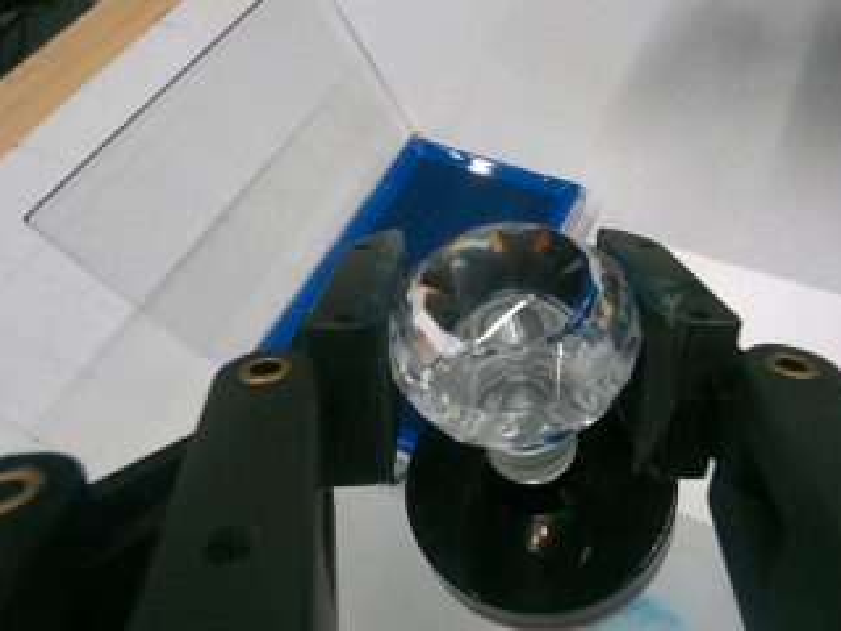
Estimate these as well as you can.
Q: How wide is the faceted crystal knob at x=513, y=327, so I know how far to open the claw in mm? A rough figure will do.
A: Roughly 39 millimetres.
